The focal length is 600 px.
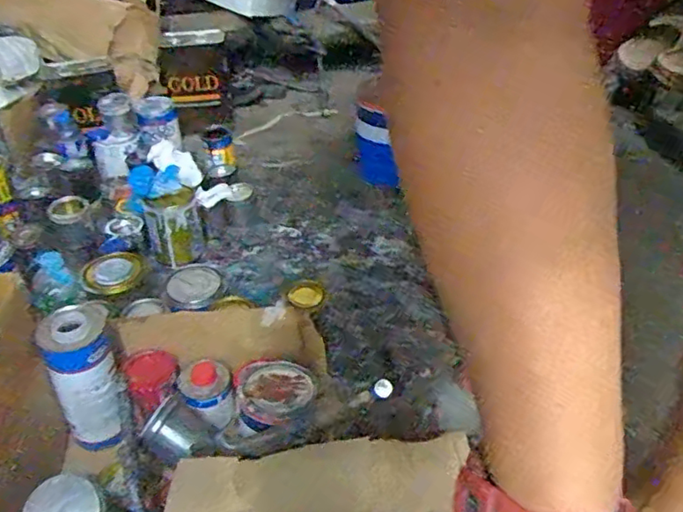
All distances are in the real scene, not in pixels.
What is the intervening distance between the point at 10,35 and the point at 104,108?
26.9 centimetres

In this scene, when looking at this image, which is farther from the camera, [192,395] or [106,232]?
[106,232]

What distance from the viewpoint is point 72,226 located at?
109.8 cm

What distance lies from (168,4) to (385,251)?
2.969 ft

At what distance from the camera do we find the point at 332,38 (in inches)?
67.68

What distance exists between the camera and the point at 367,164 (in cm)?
137.1

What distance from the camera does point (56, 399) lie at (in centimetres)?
74.7

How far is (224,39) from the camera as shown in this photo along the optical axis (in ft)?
5.241

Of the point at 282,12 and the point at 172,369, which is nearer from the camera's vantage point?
the point at 172,369

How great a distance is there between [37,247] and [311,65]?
0.973 m

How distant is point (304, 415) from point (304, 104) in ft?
3.748

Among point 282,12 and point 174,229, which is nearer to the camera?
point 174,229

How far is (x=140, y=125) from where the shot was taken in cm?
136.6

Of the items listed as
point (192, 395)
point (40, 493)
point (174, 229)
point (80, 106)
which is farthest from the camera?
point (80, 106)

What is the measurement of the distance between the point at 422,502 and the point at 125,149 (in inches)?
40.52

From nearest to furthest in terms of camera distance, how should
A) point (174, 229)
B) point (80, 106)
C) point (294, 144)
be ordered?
1. point (174, 229)
2. point (80, 106)
3. point (294, 144)

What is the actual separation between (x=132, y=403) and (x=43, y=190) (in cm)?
56.9

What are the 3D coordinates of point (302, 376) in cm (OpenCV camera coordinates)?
(-5.0, 15.4, 76.0)

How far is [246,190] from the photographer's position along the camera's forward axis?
1257mm

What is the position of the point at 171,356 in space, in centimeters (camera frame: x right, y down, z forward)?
(-23.6, 14.0, 81.8)

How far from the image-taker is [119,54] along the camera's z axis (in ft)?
4.705

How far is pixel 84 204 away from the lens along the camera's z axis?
113.3 cm

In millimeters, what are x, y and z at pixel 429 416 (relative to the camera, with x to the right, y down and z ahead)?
(118, 215, 809)
